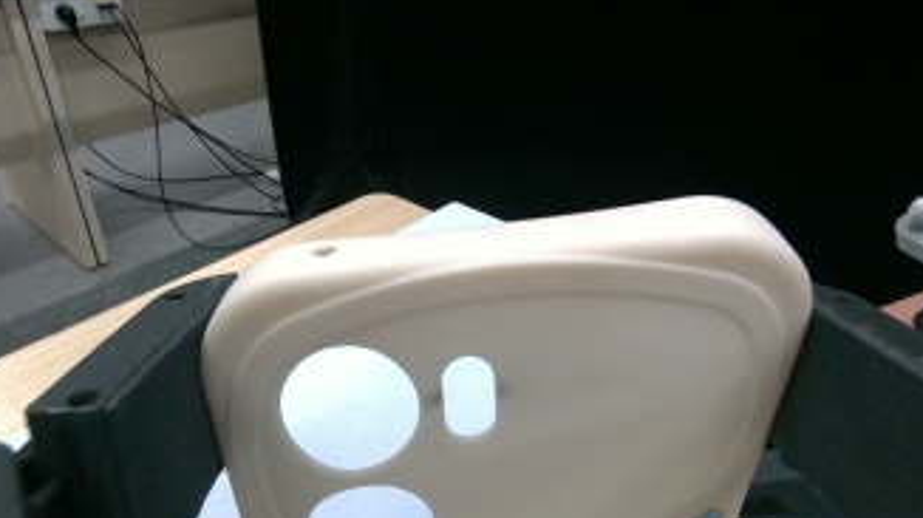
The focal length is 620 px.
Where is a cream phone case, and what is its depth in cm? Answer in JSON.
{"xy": [431, 423], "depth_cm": 8.5}
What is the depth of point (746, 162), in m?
0.90
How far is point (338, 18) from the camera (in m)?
1.25
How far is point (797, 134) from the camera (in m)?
0.84
